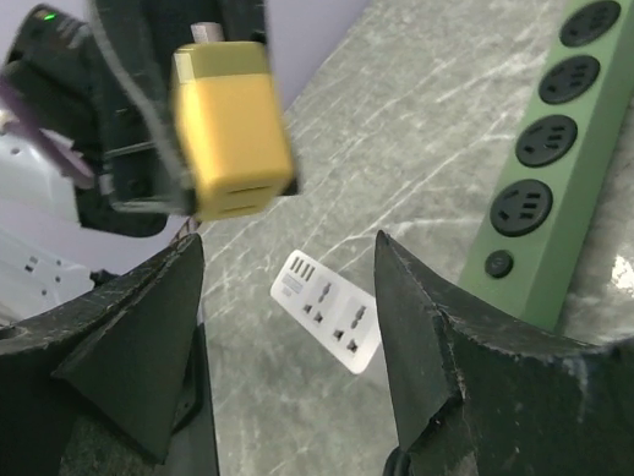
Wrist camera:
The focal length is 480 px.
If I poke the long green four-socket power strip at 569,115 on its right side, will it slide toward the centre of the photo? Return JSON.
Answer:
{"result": "yes"}
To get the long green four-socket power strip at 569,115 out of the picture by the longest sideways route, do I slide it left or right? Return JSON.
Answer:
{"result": "left"}
